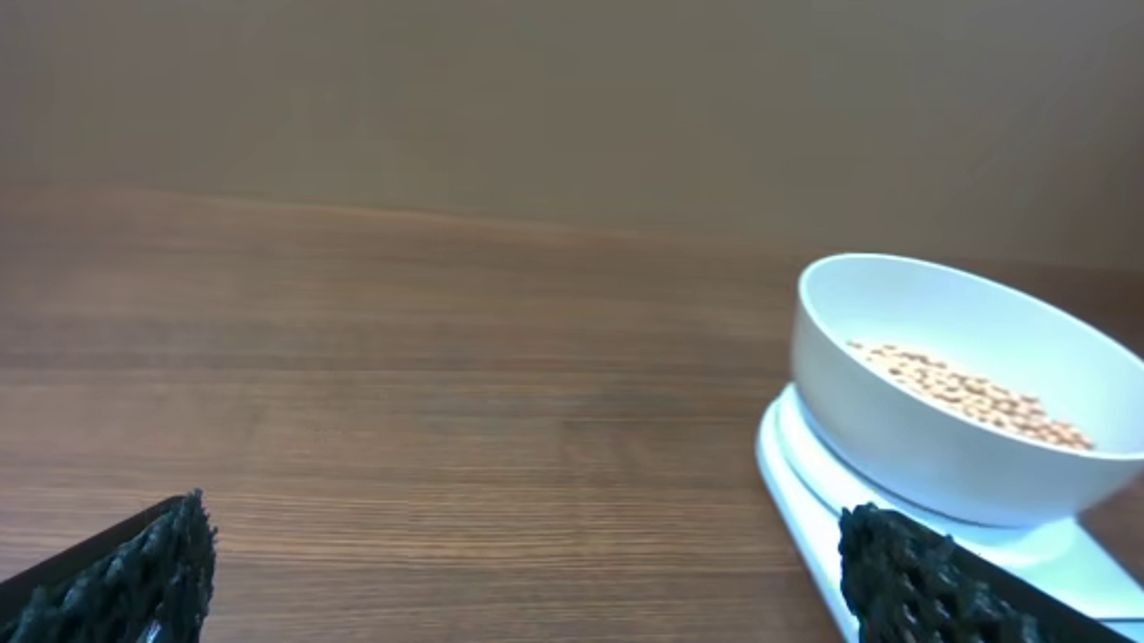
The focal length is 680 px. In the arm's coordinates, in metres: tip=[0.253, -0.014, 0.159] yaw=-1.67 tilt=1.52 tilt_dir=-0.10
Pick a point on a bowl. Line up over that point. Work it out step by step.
Bowl: pixel (981, 390)
Spot straight below the gripper: below the picture
Offset right in the picture ≈ 0.259 m
Offset up in the picture ≈ 0.237 m
Picture right, in the arm's axes = (cos(yaw), sin(yaw)) = (cos(-1.67), sin(-1.67)) = (-0.099, -0.995)
Picture up, in the arm's axes = (-sin(yaw), cos(yaw)) = (0.995, -0.099)
Move = offset right · picture right + offset up · picture up = 0.259 · (-0.099, -0.995) + 0.237 · (0.995, -0.099) = (0.210, -0.281) m
Target = tip + move = (0.253, -0.014) + (0.210, -0.281) = (0.463, -0.295) m
Length of the move = √(0.210² + (-0.281)²) = 0.351 m
Lined up to begin with (within 0.02 m)? 0.351 ≥ 0.02, so no
